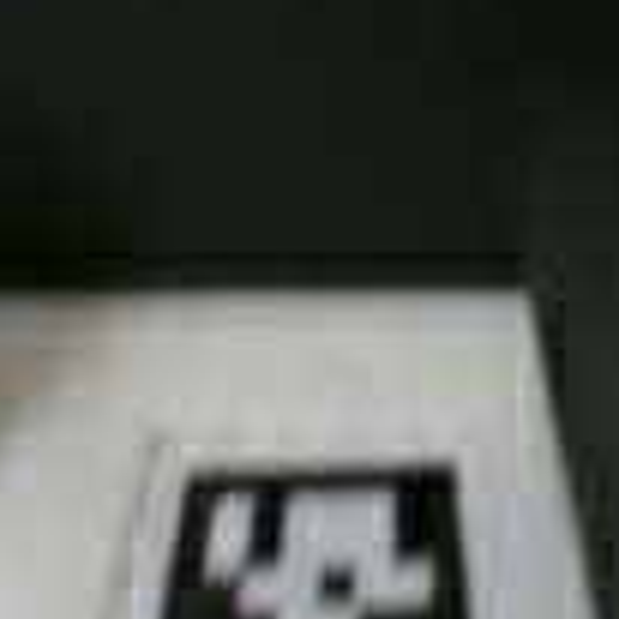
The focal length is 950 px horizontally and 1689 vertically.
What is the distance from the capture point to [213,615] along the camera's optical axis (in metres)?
0.067

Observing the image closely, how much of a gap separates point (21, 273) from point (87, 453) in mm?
15

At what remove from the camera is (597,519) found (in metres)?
0.092

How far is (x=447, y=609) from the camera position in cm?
6.7

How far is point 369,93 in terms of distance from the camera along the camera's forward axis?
0.083m

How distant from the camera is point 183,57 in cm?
8.3

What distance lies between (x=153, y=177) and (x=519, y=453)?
35mm

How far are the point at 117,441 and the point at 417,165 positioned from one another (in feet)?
0.093

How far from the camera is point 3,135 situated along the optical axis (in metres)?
0.086

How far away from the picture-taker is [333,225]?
3.37 inches

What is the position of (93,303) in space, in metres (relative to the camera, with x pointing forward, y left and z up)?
(0.089, 0.019, 0.000)

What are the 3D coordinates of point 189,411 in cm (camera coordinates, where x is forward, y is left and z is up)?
(8.2, 1.0, -0.5)

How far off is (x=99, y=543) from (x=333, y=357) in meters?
0.022

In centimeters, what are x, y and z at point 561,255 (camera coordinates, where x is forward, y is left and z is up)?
(8.5, -2.3, 0.3)

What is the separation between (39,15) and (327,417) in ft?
0.101

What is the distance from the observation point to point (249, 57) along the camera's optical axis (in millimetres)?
82

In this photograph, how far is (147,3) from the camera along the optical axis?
0.082 m
